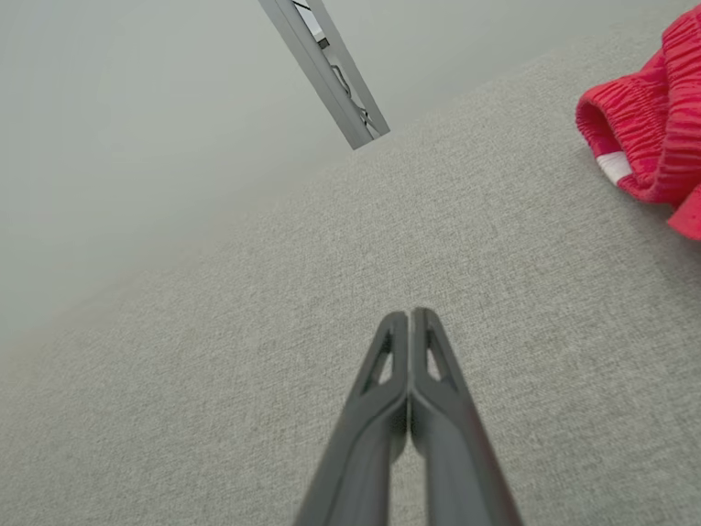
State how much farther from the camera the spot at (178,221) is than the spot at (152,349). Roughly is fine. Answer in a sentence. Answer: Compared with the spot at (152,349), the spot at (178,221) is farther from the lens by 469 millimeters.
State how much farther from the camera the spot at (225,418) is than the spot at (655,301). Roughly is fine. Answer in a sentence. Answer: Compared with the spot at (655,301), the spot at (225,418) is farther from the lens by 73 millimeters.
State how much farther from the camera the spot at (157,182) is than the spot at (569,0). Roughly is fine. Answer in a sentence. Answer: Compared with the spot at (569,0), the spot at (157,182) is farther from the lens by 169 millimeters.
I want to know how far the spot at (630,242) is from the camera. Roughly is fine. Answer in a sentence. Answer: The image puts the spot at (630,242) at a depth of 172 millimeters.
